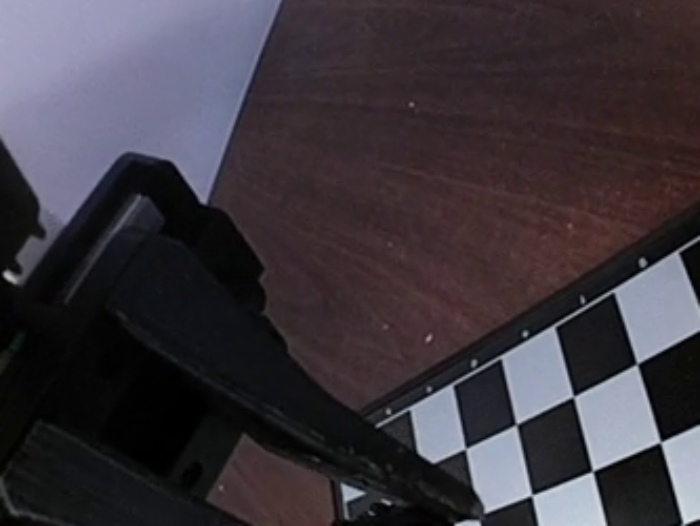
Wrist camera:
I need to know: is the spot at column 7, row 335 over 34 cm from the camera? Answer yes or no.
No

